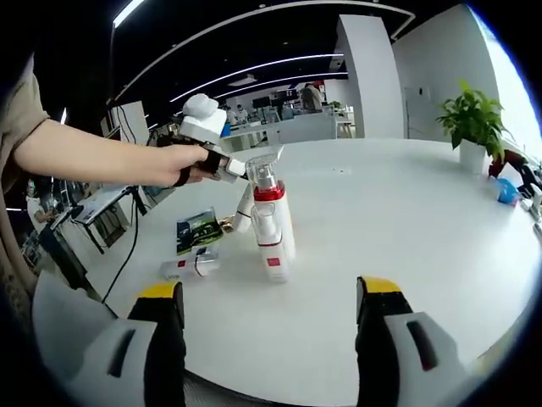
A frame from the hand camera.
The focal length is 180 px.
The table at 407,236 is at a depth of 244 mm.
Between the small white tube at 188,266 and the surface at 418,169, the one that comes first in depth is the small white tube at 188,266.
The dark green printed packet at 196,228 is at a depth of 411 mm.
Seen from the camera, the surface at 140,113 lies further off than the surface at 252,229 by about 2762 mm.
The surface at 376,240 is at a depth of 263 mm.
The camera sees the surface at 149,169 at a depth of 186 mm.
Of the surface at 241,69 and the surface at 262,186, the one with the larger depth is the surface at 241,69.
